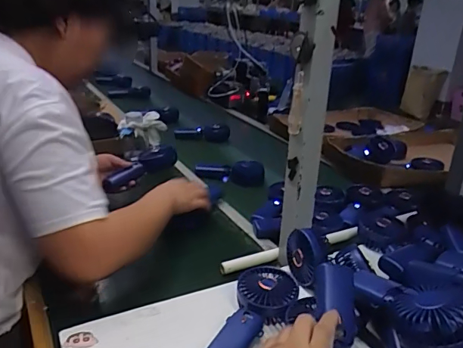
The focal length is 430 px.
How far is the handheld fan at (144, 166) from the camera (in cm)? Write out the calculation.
Edges: (102, 185), (176, 151)
Actual size ≈ 18.3 cm
Size in pixels = √((176 - 102)² + (185 - 151)²) = 81 px
Distance from the camera = focal length · actual size / size in pixels = 430 · 18.3 / 81 = 97.1 cm
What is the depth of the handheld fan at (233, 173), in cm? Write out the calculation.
Edges: (195, 173), (264, 173)
Actual size ≈ 18.7 cm
Size in pixels = 264 - 195 = 69 px
Distance from the camera = focal length · actual size / size in pixels = 430 · 18.7 / 69 = 116.5 cm
